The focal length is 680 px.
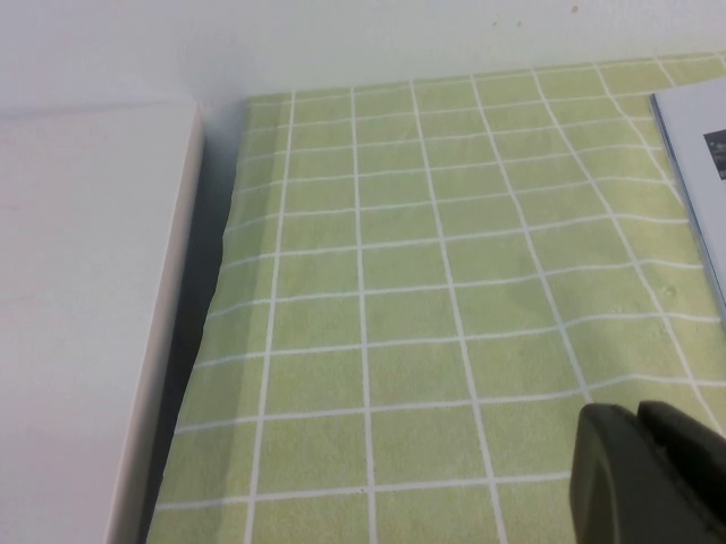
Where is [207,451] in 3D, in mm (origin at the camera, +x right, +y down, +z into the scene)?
(-69, 78, 301)

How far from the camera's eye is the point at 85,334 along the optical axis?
37.2 centimetres

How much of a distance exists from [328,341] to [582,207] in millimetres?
181

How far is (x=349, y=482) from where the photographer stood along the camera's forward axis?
0.282 metres

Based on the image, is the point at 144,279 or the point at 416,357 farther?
the point at 144,279

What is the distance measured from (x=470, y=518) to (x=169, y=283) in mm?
235

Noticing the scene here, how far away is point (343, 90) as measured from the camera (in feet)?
1.881

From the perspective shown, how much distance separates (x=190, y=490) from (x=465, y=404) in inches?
4.92

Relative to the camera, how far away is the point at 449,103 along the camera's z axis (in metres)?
0.535

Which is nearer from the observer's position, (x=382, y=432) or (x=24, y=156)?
(x=382, y=432)

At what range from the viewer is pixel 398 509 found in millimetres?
270

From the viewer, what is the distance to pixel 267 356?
34.3 cm

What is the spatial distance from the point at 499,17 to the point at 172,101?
0.280 meters

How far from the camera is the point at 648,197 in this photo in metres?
0.415

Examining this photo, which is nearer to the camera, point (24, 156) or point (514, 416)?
point (514, 416)

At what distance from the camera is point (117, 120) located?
56.9cm

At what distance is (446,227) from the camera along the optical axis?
0.412 meters

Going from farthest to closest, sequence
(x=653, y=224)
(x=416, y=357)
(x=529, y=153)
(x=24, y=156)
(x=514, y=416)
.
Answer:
(x=24, y=156) > (x=529, y=153) > (x=653, y=224) > (x=416, y=357) > (x=514, y=416)

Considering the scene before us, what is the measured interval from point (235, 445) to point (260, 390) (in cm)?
3.2

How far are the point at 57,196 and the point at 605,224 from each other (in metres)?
0.371

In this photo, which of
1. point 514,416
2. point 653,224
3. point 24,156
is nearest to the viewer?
point 514,416

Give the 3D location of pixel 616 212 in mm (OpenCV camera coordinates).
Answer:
(150, -37, 406)

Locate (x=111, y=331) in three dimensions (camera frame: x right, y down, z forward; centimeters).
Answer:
(-13.7, 3.1, 37.2)
